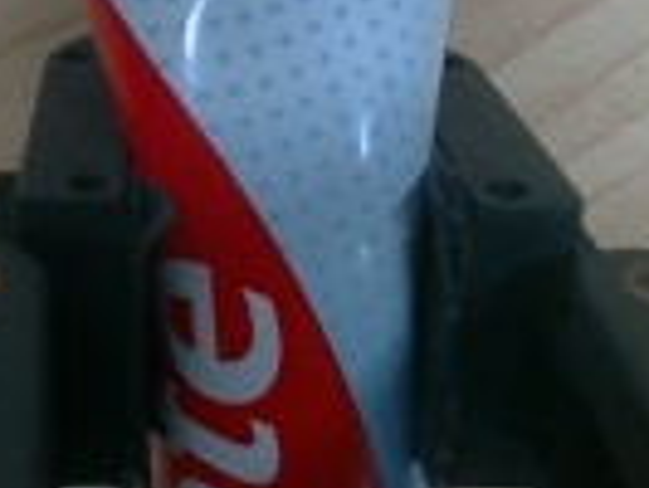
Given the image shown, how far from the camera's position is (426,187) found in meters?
0.086

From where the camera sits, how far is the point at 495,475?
0.092 m

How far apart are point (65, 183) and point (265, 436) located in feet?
0.086

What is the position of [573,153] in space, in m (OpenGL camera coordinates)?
(0.027, 0.010, -0.121)

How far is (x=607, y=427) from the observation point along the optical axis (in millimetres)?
72

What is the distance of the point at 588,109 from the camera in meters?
0.119

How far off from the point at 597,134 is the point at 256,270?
54 mm

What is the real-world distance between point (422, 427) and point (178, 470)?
0.021 metres

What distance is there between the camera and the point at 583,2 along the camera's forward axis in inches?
4.46

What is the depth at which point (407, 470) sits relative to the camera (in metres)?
0.093

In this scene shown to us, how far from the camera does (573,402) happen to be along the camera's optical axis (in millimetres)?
79

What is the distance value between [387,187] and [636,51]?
47 millimetres

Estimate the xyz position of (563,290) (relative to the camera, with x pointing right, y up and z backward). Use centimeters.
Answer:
(1.7, -0.3, -8.1)

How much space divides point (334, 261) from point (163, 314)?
0.015 m

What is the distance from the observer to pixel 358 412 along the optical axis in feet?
0.287

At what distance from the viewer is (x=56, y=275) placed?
3.12 inches

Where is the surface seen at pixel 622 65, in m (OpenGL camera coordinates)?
(0.031, 0.019, -0.117)
